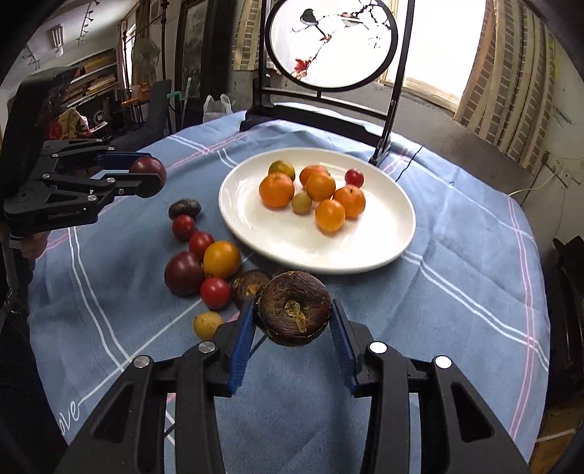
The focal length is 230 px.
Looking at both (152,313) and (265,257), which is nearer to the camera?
(152,313)

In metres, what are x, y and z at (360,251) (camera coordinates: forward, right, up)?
(0.247, 0.076, -0.003)

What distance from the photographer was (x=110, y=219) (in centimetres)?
26.0

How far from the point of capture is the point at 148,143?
1.505 metres

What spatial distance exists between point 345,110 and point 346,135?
759 millimetres

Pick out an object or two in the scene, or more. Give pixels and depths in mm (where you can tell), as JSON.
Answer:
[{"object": "wrinkled brown fruit", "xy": [294, 312], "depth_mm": 109}, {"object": "greenish-yellow fruit", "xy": [281, 168], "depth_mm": 298}, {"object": "dark wrinkled fruit", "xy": [185, 209], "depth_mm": 244}, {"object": "white plate", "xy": [365, 255]}, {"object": "small yellow fruit", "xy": [207, 323], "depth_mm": 162}, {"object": "blue-clothed tabletop", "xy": [456, 310], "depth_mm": 205}]

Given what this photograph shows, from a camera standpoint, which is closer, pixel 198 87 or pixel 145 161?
pixel 145 161

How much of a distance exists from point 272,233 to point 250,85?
1.525 m

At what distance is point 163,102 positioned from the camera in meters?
1.383

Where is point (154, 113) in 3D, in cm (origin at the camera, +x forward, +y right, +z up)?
(146.3, -124.5, 121.6)

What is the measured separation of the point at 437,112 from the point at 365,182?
0.861 meters

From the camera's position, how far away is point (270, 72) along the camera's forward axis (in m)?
1.089

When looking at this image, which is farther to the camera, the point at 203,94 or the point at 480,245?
the point at 203,94

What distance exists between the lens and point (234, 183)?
0.290m

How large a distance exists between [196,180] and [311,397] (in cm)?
33.9

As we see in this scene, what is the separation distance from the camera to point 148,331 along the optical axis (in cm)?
16.6

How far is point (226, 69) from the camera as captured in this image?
3.862 feet

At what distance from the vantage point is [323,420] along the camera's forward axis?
0.134 m
